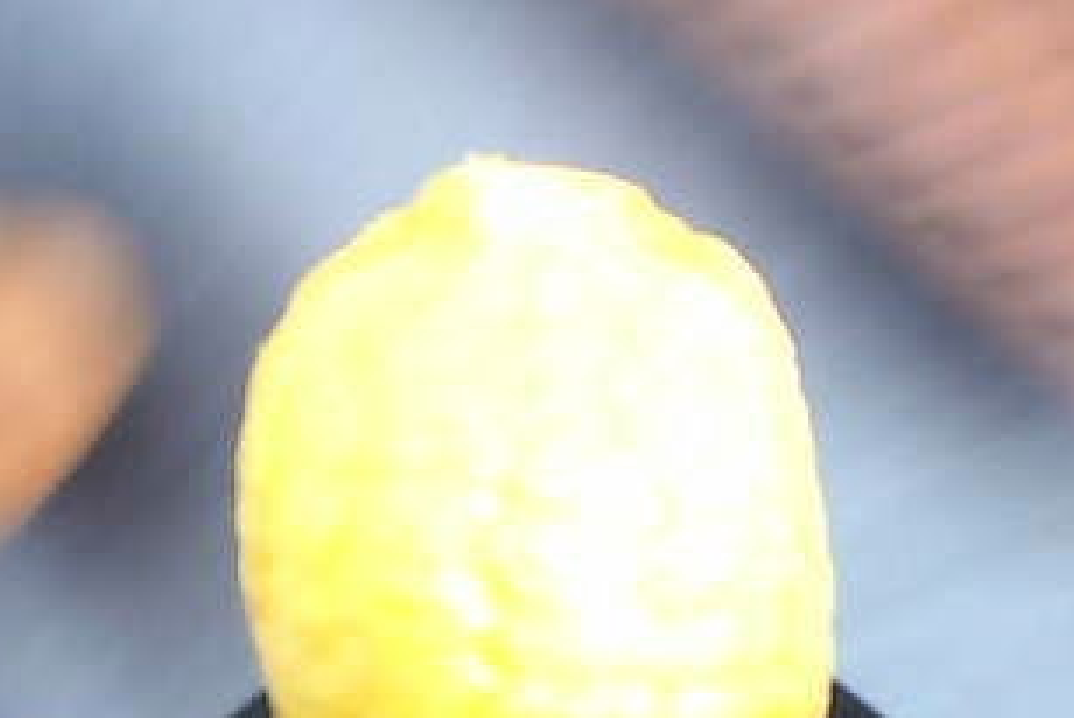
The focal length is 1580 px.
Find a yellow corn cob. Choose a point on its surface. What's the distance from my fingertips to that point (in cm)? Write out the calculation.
Where the fingertips would meet: at (550, 708), depth ≈ 13.3 cm
Yellow corn cob: at (533, 597), depth ≈ 10.5 cm
Ahead = object depth - fingertip depth = 10.5 - 13.3 = -2.8 cm
Right of the fingertips ≈ -0.1 cm
Down from the fingertips ≈ -1.3 cm
Total distance = sqrt(ahead^2 + right^2 + down^2) = sqrt((-2.8)^2 + (-0.1)^2 + (-1.3)^2) = 3.1 cm
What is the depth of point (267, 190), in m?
0.363
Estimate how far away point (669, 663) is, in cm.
10.9
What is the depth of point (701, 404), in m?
0.111
